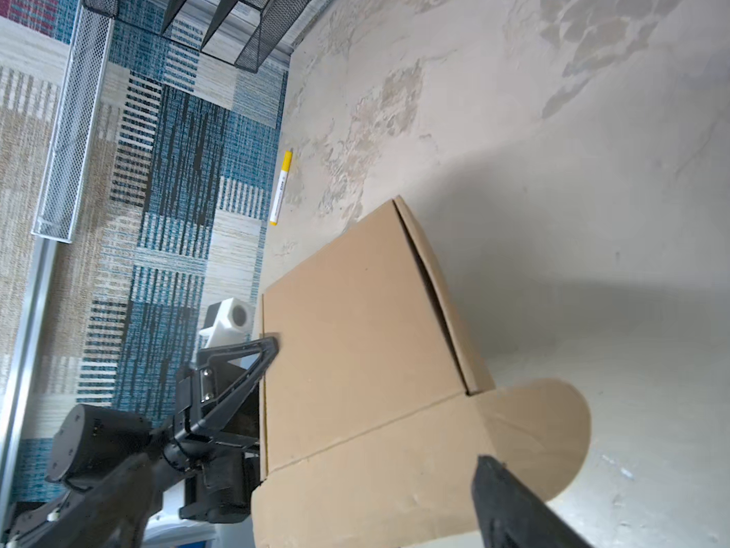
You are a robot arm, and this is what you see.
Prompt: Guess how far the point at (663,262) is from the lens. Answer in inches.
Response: 9.1 inches

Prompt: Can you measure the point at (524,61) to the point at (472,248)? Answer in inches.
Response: 5.9 inches

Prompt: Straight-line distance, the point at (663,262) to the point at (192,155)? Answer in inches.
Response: 30.0 inches

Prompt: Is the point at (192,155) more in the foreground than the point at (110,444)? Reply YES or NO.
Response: NO

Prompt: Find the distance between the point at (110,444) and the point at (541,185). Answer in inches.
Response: 15.8 inches

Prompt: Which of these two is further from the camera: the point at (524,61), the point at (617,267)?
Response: the point at (524,61)

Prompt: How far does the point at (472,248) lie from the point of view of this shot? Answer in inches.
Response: 13.0 inches

